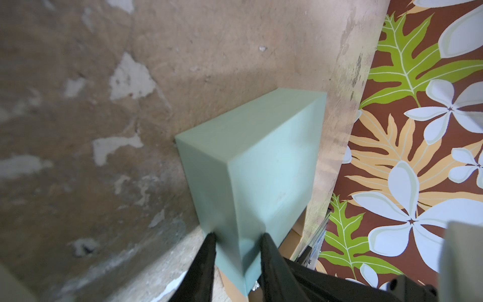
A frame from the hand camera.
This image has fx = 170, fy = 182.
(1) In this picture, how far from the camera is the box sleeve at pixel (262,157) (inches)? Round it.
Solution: ~3 in
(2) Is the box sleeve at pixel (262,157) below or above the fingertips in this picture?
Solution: above
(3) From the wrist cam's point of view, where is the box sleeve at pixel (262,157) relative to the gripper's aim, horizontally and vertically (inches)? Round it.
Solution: 0 in to the right / 2 in up
